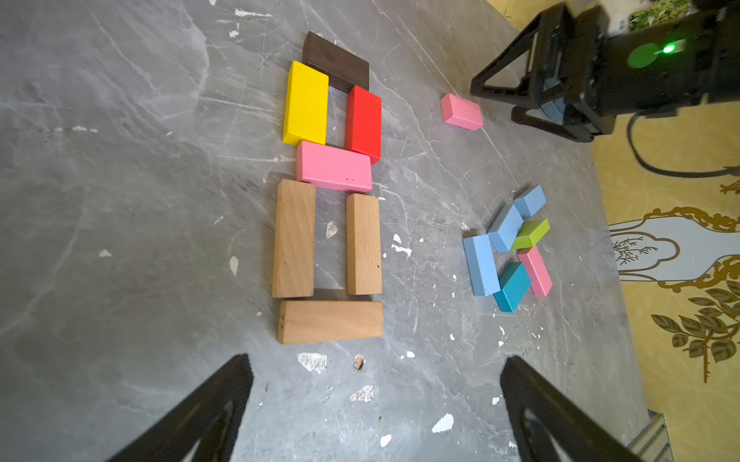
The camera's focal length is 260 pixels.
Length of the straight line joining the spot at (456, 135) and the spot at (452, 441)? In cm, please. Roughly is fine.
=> 30 cm.
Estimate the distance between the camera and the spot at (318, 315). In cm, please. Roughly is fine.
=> 17 cm.
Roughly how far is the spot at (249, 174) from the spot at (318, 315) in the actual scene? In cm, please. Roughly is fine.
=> 10 cm.
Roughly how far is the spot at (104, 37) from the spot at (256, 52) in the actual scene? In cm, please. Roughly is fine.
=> 9 cm.
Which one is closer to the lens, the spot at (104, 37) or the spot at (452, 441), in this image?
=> The spot at (104, 37).
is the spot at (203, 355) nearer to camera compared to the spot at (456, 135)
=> Yes.
